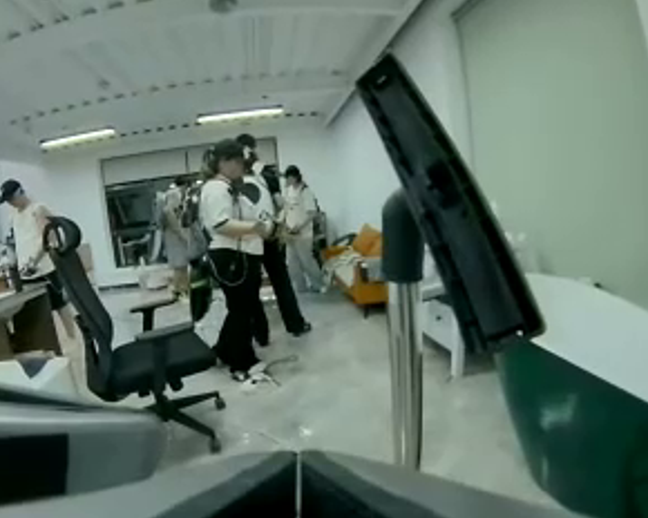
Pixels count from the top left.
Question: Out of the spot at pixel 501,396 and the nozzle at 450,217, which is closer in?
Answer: Pretty sure it's the nozzle at 450,217.

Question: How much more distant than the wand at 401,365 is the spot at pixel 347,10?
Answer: Approximately 7.1 feet.

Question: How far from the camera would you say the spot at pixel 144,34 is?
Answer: It's roughly 8.4 feet from the lens.

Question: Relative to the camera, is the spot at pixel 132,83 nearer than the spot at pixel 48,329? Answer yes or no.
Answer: no

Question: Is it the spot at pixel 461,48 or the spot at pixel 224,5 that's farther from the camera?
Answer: Probably the spot at pixel 461,48.

